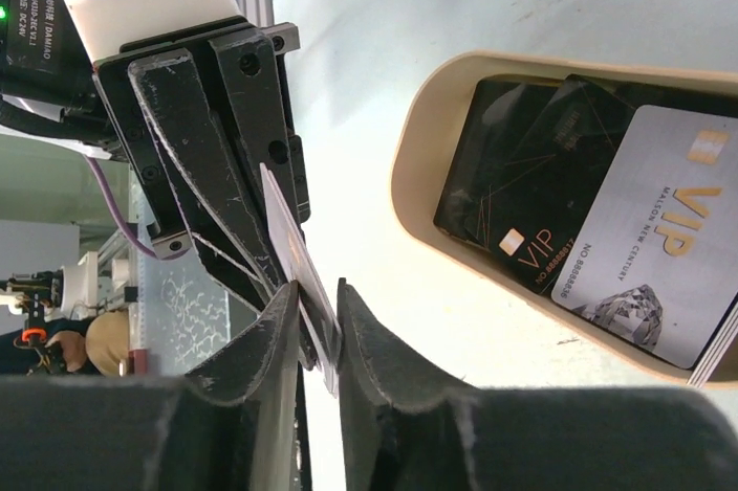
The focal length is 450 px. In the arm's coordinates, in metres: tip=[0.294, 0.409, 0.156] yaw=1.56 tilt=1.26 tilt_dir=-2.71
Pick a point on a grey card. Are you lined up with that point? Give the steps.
Grey card: pixel (669, 244)
Going straight down, the gripper lands at: (503, 295)
Offset right in the picture ≈ 0.069 m
Offset up in the picture ≈ 0.018 m
Picture right, in the arm's axes = (cos(yaw), sin(yaw)) = (cos(1.56), sin(1.56)) = (0.011, 1.000)
Picture up, in the arm's axes = (-sin(yaw), cos(yaw)) = (-1.000, 0.011)
Move = offset right × picture right + offset up × picture up = 0.069 × (0.011, 1.000) + 0.018 × (-1.000, 0.011) = (-0.017, 0.069) m
New position = tip + move = (0.294, 0.409) + (-0.017, 0.069) = (0.277, 0.478) m
Length of the move = √((-0.017)² + 0.069²) = 0.071 m
Lined up (within 0.02 m)? 0.071 ≥ 0.02, so no
